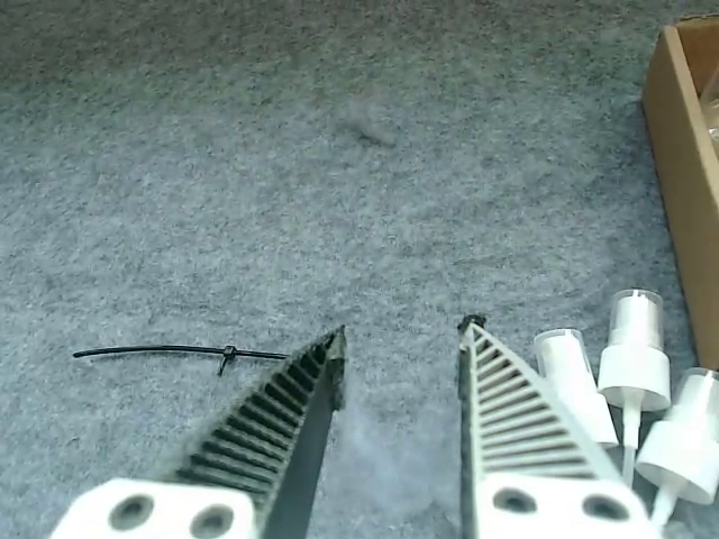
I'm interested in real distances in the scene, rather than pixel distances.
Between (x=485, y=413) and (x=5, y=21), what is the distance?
49.1cm

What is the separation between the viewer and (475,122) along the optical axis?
0.878 feet

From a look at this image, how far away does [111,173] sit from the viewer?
29.6 cm

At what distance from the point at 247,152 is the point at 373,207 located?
86mm

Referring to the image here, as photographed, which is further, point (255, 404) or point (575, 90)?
point (575, 90)

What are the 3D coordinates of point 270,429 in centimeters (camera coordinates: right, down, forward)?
(-1.7, 3.1, 9.9)

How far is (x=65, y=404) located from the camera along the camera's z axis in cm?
22.7

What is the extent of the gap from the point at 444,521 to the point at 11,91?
38.9 centimetres

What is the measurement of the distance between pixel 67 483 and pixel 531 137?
0.862 ft

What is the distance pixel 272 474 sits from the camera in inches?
3.46

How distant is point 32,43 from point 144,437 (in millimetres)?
333

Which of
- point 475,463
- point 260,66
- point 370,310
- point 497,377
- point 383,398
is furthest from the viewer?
point 260,66

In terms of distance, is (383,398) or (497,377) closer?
(497,377)

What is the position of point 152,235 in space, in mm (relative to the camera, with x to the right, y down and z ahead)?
(-109, -18, 267)

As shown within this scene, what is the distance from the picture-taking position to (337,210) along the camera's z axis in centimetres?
25.5

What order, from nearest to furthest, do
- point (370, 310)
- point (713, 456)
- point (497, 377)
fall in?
point (497, 377)
point (713, 456)
point (370, 310)

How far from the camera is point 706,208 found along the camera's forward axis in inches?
7.18

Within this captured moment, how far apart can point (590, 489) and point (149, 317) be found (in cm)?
21.4

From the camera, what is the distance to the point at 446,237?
23.6 cm

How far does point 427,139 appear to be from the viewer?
0.878 ft

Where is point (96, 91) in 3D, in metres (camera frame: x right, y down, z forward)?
(-0.174, -0.118, 0.337)

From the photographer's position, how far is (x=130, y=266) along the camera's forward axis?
0.26 m

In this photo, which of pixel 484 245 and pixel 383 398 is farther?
pixel 484 245
